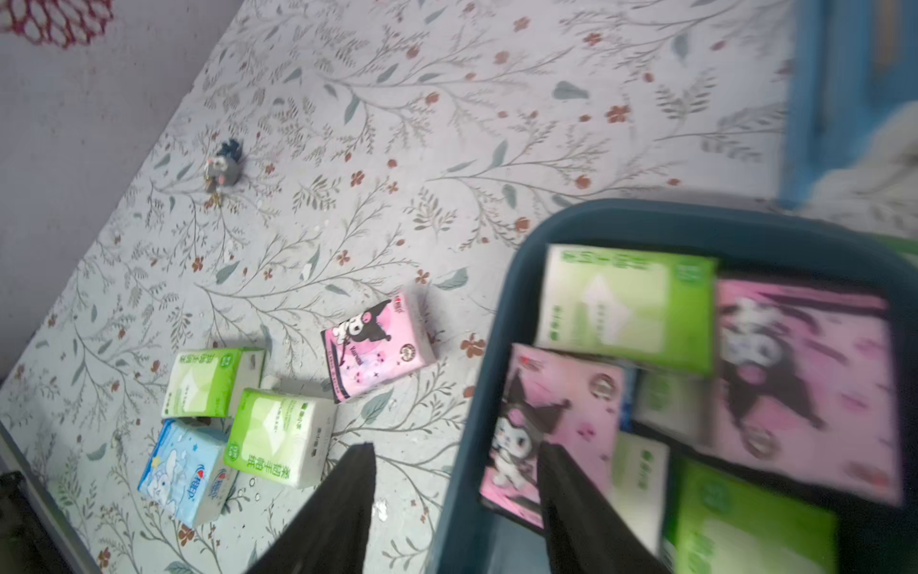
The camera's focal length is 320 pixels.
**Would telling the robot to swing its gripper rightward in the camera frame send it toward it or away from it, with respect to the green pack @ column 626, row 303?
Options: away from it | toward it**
toward it

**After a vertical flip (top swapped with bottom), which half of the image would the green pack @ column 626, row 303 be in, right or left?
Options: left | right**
right

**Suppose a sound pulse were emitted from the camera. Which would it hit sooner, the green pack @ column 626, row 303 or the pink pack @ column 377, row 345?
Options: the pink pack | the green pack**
the green pack

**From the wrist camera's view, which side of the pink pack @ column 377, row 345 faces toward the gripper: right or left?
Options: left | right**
right

